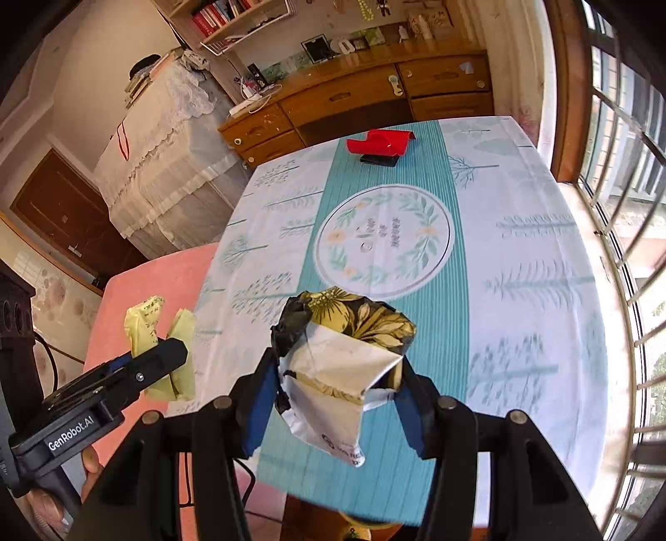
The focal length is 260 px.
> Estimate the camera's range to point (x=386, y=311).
Around 9.9 cm
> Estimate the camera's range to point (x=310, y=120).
Around 88.9 cm
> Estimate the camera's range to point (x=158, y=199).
Around 124.4 cm
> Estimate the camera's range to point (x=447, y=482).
Around 4.3 cm
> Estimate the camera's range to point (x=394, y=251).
Around 32.3 cm
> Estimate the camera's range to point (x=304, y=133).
Around 95.6 cm
